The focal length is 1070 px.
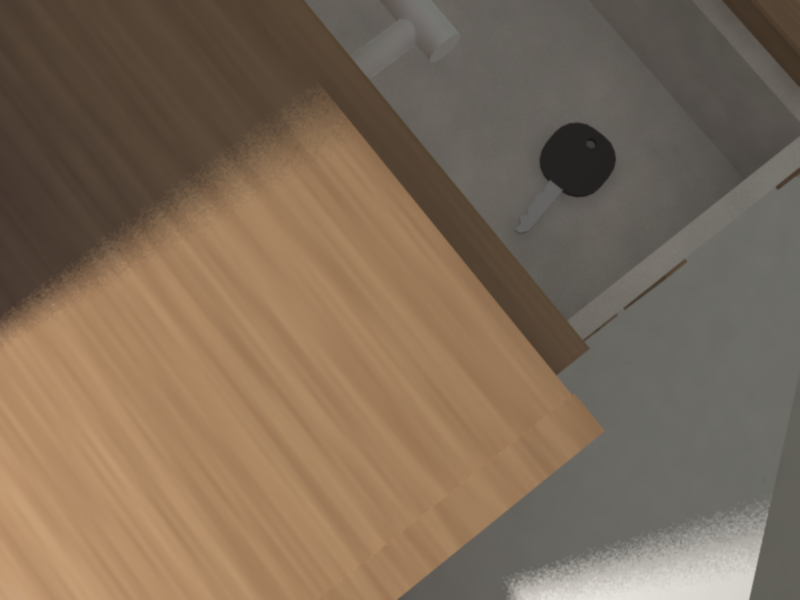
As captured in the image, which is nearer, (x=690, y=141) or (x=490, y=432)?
(x=490, y=432)

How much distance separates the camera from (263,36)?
236 mm

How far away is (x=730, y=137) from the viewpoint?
405mm

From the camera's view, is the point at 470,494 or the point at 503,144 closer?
the point at 470,494

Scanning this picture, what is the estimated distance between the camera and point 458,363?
0.734 feet

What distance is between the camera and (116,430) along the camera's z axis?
221mm

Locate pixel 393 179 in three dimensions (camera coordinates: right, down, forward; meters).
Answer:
(-0.001, -0.026, 0.230)

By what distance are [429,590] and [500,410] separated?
47.8 centimetres

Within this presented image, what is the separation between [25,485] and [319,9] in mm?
265

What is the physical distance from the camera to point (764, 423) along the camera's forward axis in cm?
69.1

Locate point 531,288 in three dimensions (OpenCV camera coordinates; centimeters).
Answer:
(2.9, -0.3, 23.8)

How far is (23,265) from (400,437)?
0.09 m

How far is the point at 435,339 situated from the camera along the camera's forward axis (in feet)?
0.74

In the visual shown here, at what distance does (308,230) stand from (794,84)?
0.685 ft

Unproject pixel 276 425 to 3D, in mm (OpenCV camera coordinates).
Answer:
(-26, 26, 221)

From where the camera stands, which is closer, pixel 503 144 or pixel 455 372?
pixel 455 372

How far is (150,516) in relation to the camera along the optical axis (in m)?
0.22

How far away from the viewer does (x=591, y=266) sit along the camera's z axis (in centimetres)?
41.2

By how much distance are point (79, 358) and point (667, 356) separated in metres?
0.53

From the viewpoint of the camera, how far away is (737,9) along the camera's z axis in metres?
0.36

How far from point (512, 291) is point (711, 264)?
0.50 meters
